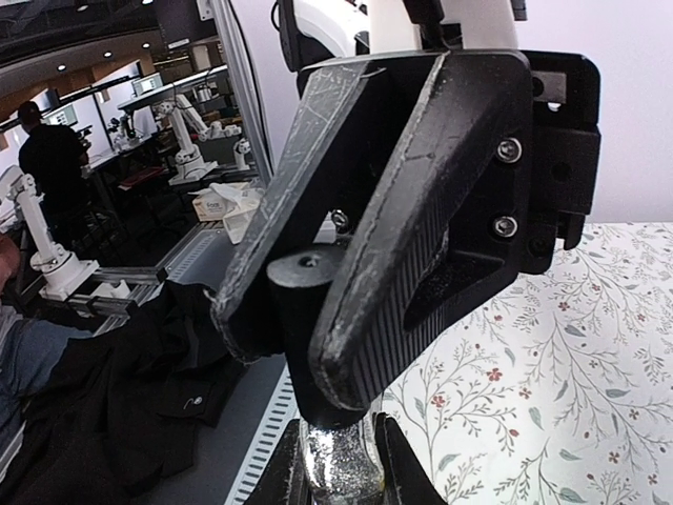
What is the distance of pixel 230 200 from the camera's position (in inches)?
31.55

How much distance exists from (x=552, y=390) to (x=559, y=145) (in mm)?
371

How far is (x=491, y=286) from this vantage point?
0.294 ft

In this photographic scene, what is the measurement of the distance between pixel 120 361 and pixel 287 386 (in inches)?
10.58

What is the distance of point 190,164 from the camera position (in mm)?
1249

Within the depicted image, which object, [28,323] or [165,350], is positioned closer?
[165,350]

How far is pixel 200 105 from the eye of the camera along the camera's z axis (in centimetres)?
85.8

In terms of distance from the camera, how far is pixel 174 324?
553 mm

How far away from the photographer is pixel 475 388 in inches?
14.81

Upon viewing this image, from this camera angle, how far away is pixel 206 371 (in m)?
0.446

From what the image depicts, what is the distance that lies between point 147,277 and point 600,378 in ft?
2.786

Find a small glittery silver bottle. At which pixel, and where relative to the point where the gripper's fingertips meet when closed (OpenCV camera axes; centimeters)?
[342,468], offset (0.0, -0.5, -2.5)

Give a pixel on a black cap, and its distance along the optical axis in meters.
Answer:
(305, 316), 0.055 meters

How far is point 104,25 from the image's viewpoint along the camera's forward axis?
149.05 inches

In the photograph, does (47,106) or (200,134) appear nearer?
(200,134)

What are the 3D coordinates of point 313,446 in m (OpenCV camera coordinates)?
(-0.005, 0.043, 0.070)

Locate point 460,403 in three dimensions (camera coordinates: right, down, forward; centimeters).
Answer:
(13.9, 17.3, 36.5)

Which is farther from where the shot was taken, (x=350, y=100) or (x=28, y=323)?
(x=28, y=323)

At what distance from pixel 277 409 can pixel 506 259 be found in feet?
1.276
